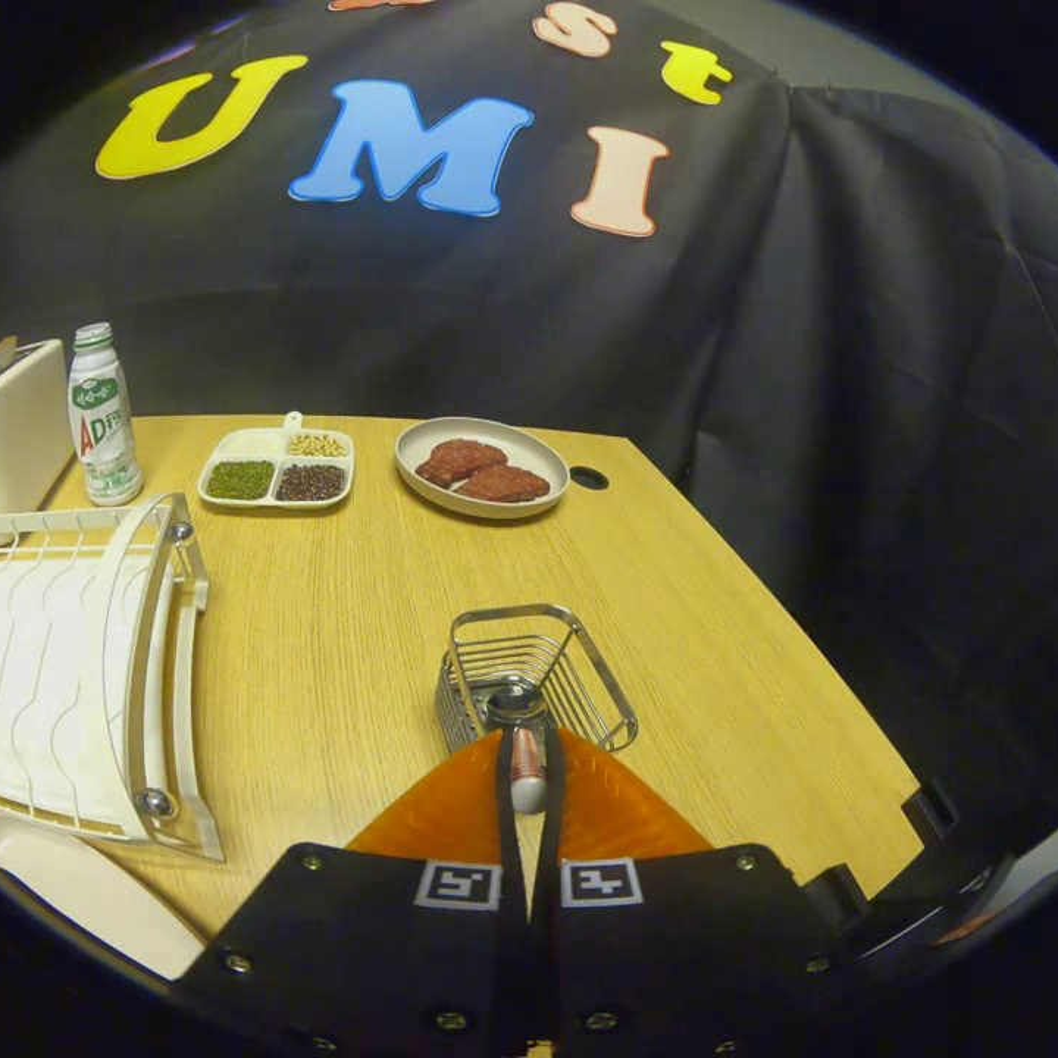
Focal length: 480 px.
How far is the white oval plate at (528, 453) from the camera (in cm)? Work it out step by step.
Physical size ~ 20.1 cm
Opposite edges: (395, 451), (567, 485)
Size in pixels = sqrt((567 - 395)**2 + (485 - 451)**2) = 175 px
Depth = focal length * physical size / size in pixels = 480 * 20.1 / 175 = 55.1 cm
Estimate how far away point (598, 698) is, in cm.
32.9
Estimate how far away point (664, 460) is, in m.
0.998
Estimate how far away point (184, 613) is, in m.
0.266
